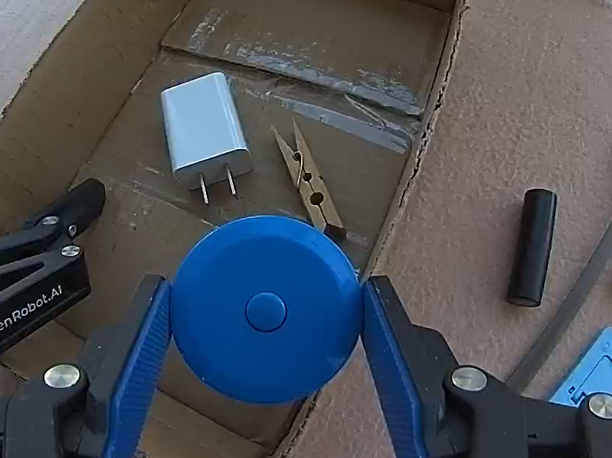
If the true camera distance of the black cylinder at x=535, y=246 were mistakenly recorded as the distance of the round blue disc at x=266, y=311, would the recorded value for the round blue disc at x=266, y=311 be too high or too low?
too high
Scanning this photo from bottom to top, which of the wooden clothespin at x=309, y=177 or the black cylinder at x=535, y=246 do you reach last?
the wooden clothespin
If the round blue disc at x=266, y=311 and the black cylinder at x=535, y=246 were lined up directly in front of the lens without changing how far each is from it, which would stay fully visible, the black cylinder at x=535, y=246 or the round blue disc at x=266, y=311?
the round blue disc
Would a hand coming straight in from the right edge of the frame pass the round blue disc at x=266, y=311's horizontal position before reaching the black cylinder at x=535, y=246's?
no
If you flipped this picture across its horizontal axis, on which side of the white charger at x=203, y=124 would the wooden clothespin at x=309, y=177 be: left or right?
right
